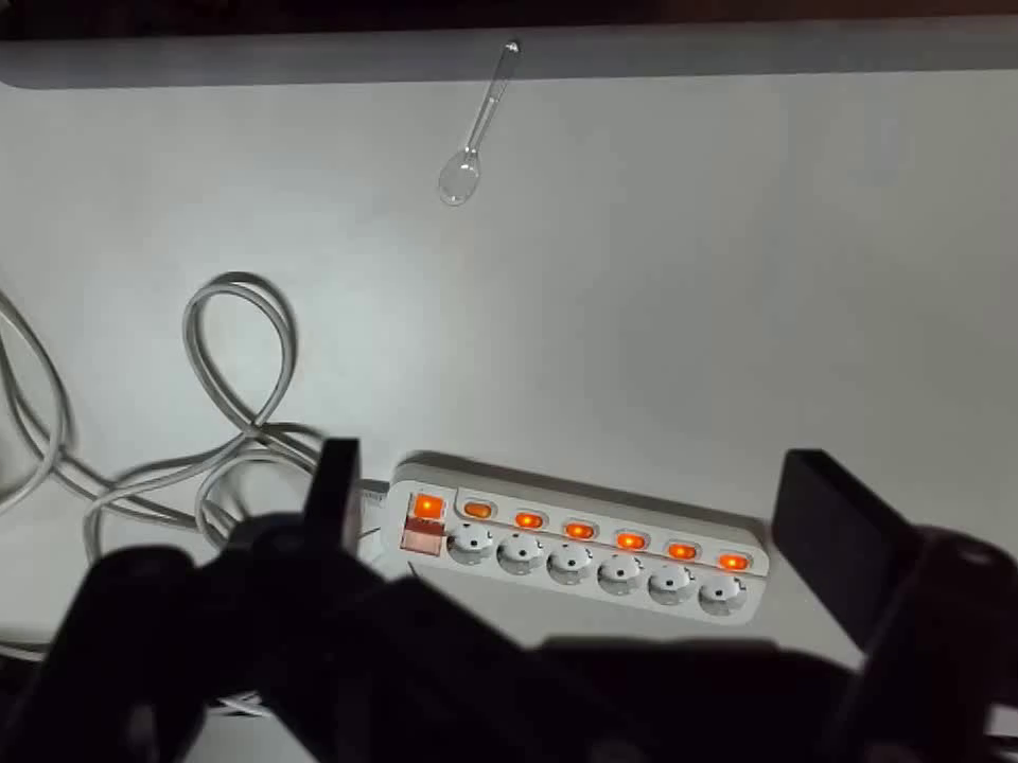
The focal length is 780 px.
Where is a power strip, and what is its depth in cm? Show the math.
Pixel: (598, 552)
Edge pixels: (382, 504), (769, 573)
Apparent size = sqrt((769 - 382)^2 + (573 - 504)^2) = 393 px
Physical size: about 31.9 cm
Depth = focal length * physical size / apparent size = 780 * 31.9 / 393 = 63.3 cm
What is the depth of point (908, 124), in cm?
53.7
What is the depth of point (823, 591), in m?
0.143
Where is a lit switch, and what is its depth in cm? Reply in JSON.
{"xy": [529, 519], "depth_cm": 63.1}
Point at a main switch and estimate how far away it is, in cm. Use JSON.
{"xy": [428, 508], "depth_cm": 63.4}
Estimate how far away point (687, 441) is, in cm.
63.5
